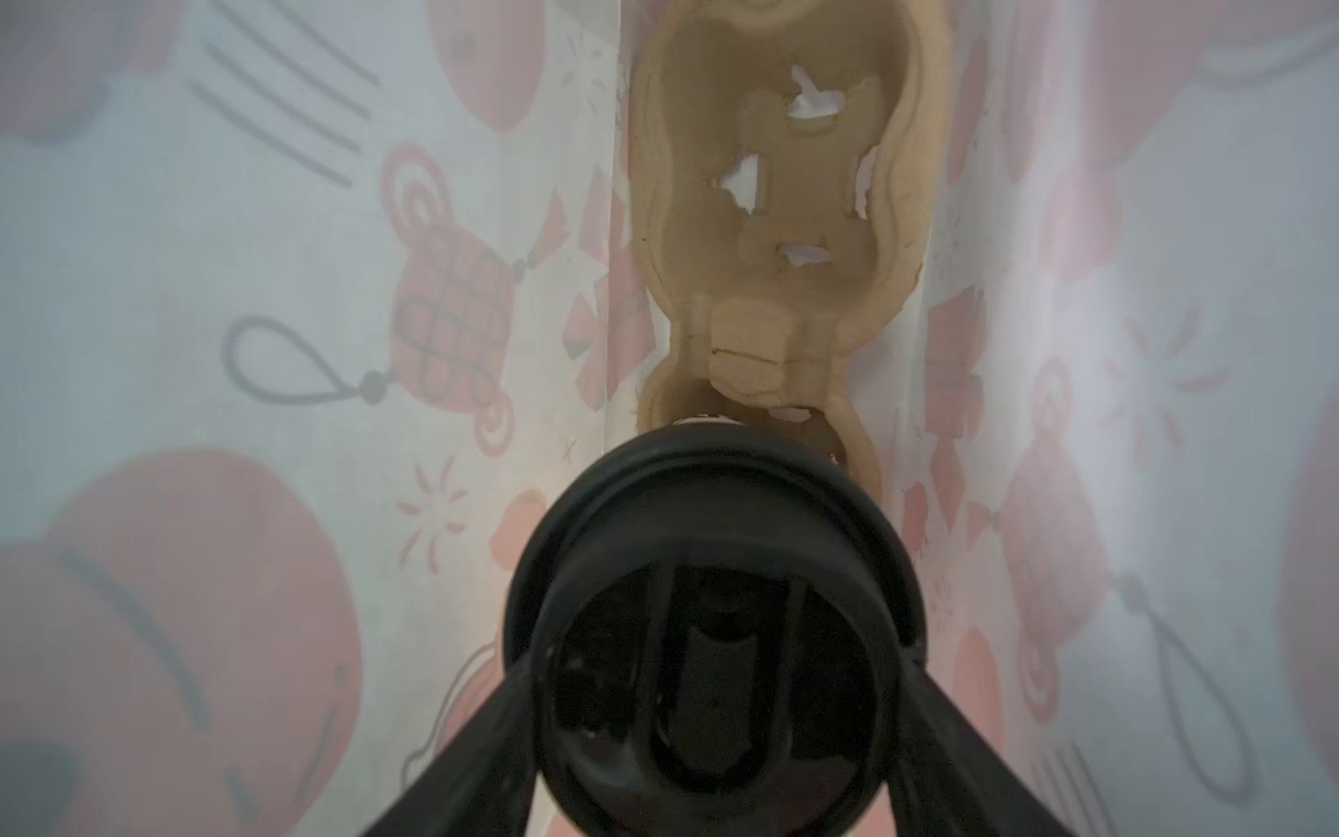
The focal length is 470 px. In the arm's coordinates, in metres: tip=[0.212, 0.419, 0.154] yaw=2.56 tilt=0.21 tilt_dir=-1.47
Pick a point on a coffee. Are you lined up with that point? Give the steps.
Coffee: pixel (713, 508)
Where the gripper would land: (701, 672)
Gap right in the picture ≈ 0.003 m
Gap up in the picture ≈ 0.037 m
Picture right, in the arm's axes = (cos(yaw), sin(yaw)) = (cos(2.56), sin(2.56)) = (-0.836, 0.549)
Picture up, in the arm's axes = (-sin(yaw), cos(yaw)) = (-0.549, -0.836)
Move = gap right × picture right + gap up × picture up = 0.003 × (-0.836, 0.549) + 0.037 × (-0.549, -0.836) = (-0.023, -0.029) m
Target = tip + move = (0.212, 0.419) + (-0.023, -0.029) = (0.189, 0.390) m
Distance to move = √((-0.023)² + (-0.029)²) = 0.037 m
Lined up (within 0.02 m)? 0.037 ≥ 0.02, so no
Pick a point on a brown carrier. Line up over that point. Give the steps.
Brown carrier: pixel (768, 217)
Where the gripper would land: (701, 672)
Gap right in the picture ≈ 0.009 m
Gap up in the picture ≈ 0.088 m
Picture right, in the arm's axes = (cos(yaw), sin(yaw)) = (cos(2.56), sin(2.56)) = (-0.836, 0.549)
Picture up, in the arm's axes = (-sin(yaw), cos(yaw)) = (-0.549, -0.836)
Move = gap right × picture right + gap up × picture up = 0.009 × (-0.836, 0.549) + 0.088 × (-0.549, -0.836) = (-0.056, -0.069) m
Target = tip + move = (0.212, 0.419) + (-0.056, -0.069) = (0.156, 0.350) m
Distance to move = √((-0.056)² + (-0.069)²) = 0.089 m
Lined up before the move (within 0.02 m)? 0.089 ≥ 0.02, so no
